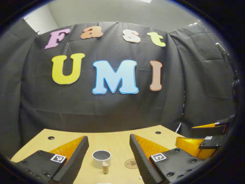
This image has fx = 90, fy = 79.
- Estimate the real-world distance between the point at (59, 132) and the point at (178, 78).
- It comes to 43.9 inches.
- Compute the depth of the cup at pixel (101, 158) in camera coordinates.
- Estimated at 10.6 inches.
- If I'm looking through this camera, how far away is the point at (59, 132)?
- Close to 19.1 inches.
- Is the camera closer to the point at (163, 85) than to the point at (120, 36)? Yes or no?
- No
